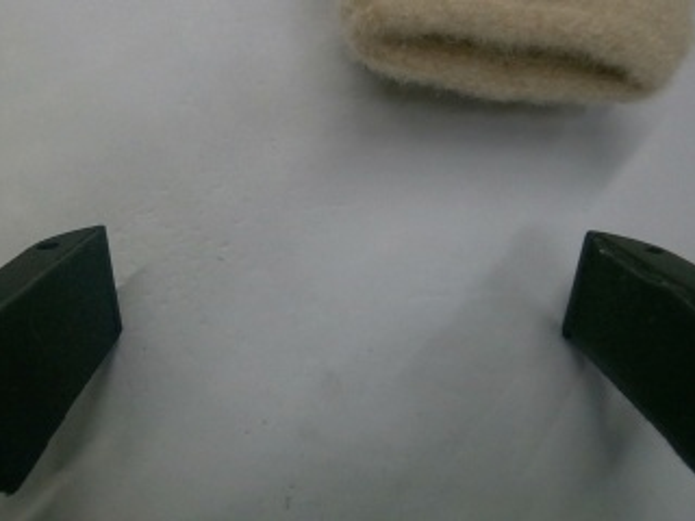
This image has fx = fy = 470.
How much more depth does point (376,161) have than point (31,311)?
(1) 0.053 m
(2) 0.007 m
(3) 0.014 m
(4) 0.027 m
(1)
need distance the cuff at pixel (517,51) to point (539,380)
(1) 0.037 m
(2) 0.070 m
(2)
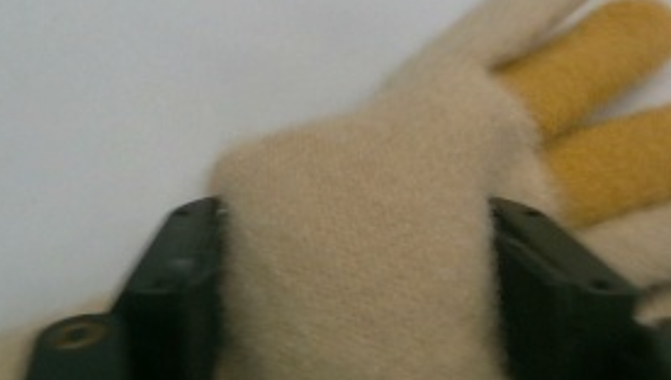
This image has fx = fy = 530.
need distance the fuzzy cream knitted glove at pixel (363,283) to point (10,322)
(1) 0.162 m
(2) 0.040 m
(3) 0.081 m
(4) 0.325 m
(3)
